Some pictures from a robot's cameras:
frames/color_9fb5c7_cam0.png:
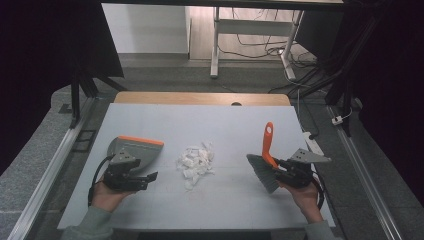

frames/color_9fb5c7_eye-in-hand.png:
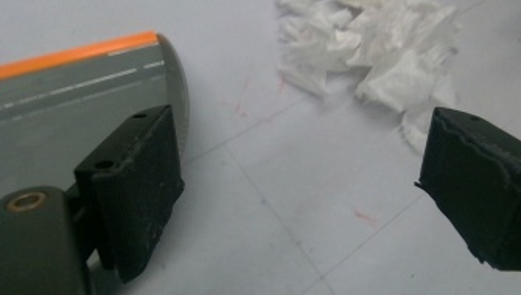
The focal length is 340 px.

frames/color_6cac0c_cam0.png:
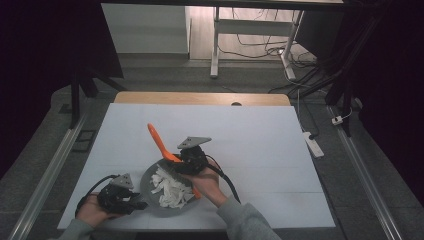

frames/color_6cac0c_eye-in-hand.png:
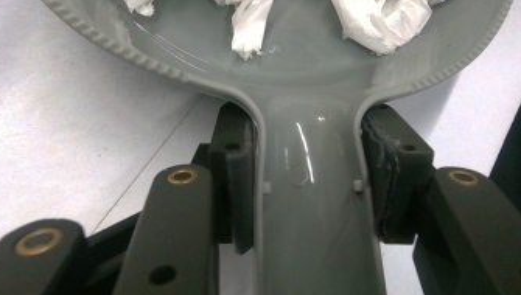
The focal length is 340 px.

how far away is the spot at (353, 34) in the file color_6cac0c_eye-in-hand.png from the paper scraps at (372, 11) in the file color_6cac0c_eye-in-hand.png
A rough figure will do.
1 centimetre
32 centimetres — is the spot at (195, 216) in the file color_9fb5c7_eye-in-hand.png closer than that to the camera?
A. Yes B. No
A
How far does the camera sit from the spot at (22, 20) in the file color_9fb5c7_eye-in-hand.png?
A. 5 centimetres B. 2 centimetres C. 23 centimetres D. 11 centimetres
C
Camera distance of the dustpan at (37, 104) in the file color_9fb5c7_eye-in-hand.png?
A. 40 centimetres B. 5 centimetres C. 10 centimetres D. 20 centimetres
D
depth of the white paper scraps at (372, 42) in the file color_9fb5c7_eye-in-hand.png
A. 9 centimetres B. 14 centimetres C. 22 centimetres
C
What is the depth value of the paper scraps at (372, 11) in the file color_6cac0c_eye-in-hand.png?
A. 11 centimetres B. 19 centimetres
A
